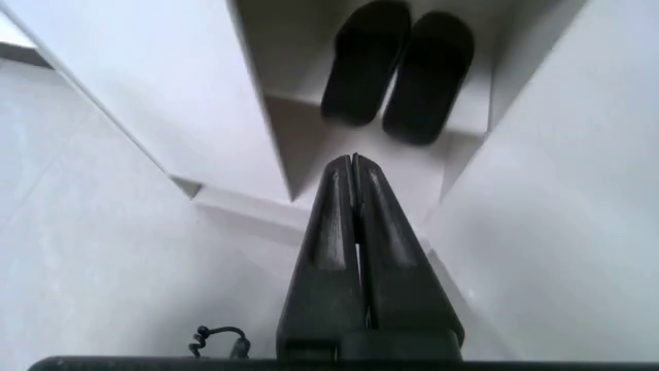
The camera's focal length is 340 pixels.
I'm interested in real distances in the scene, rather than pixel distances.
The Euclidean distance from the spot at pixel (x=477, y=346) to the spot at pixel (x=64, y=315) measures 78 centimeters.
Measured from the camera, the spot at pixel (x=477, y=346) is 57 centimeters away.
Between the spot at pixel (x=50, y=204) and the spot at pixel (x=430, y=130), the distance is 86 centimeters.
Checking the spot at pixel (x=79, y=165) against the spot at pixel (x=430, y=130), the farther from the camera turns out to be the spot at pixel (x=79, y=165).
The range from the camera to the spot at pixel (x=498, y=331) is 55 centimeters.
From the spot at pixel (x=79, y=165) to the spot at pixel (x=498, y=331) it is 98 centimeters.
